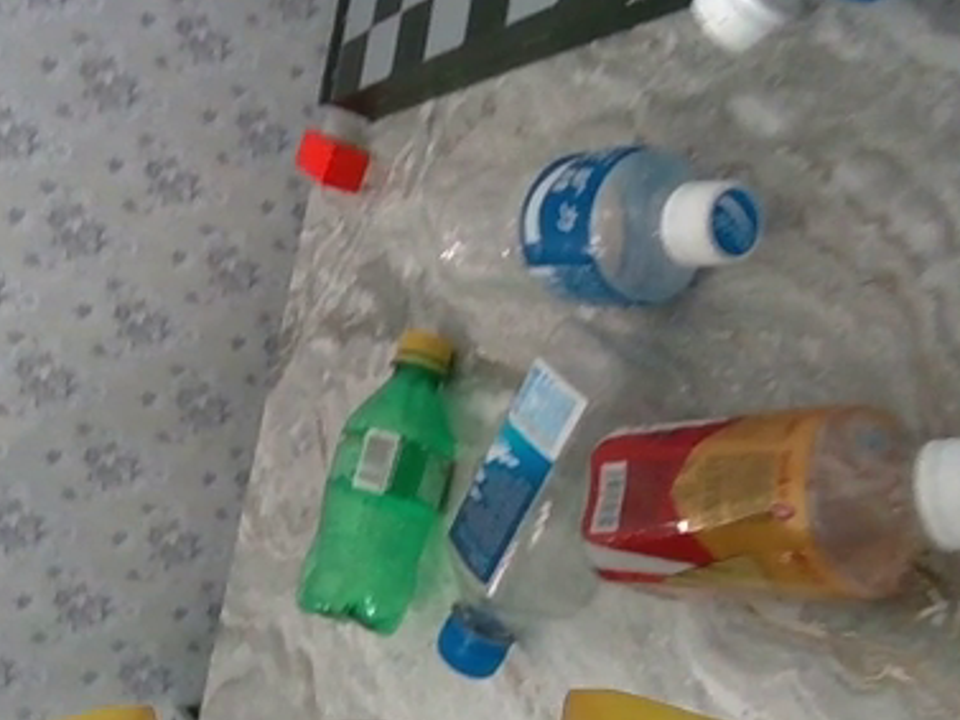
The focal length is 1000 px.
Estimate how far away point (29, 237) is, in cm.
75.0
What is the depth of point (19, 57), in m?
0.734
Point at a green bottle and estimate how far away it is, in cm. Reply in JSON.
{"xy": [393, 456], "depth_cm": 51.1}
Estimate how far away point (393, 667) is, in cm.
55.6
